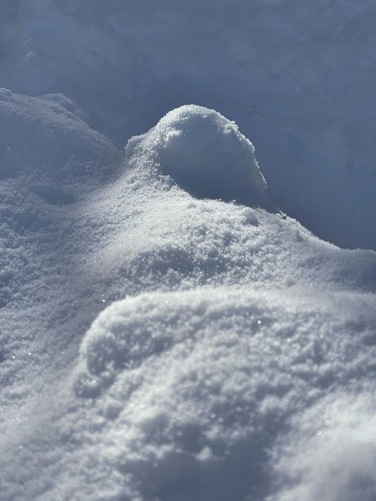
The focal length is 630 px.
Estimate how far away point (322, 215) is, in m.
0.655
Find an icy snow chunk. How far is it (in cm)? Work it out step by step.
Position in the image: (203, 155)
Edges: (151, 129), (266, 186)
Size in the image = √((266 - 151)² + (186 - 129)²) = 128 px
Actual size ≈ 12.0 cm
Depth = focal length × actual size / size in the image = 630 × 12.0 / 128 = 59.1 cm
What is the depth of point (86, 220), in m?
0.555
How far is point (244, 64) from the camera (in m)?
0.713
